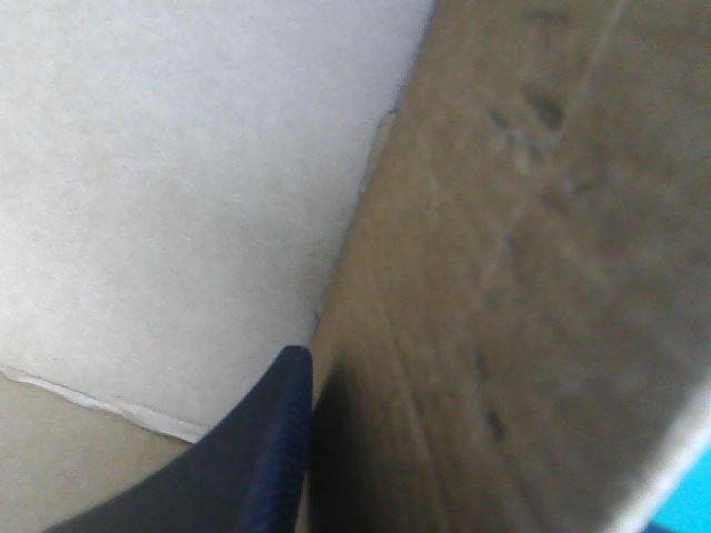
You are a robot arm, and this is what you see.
Along the camera's depth axis, how much farther is the surface at [79, 323] than the surface at [247, 501]? Use a full sentence. Answer: The extra depth of the surface at [79, 323] over the surface at [247, 501] is 112 millimetres.
Along the camera's depth axis, how much farther is the surface at [132, 335] than the surface at [347, 108]? Use a full sentence. Answer: The extra depth of the surface at [132, 335] over the surface at [347, 108] is 24 millimetres.
From the camera's point of view, is the surface at [192, 231] more than 100 millimetres away? Answer: Yes
distance camera the surface at [250, 374]
Use a full sentence. Answer: The surface at [250, 374] has a depth from the camera of 184 millimetres.
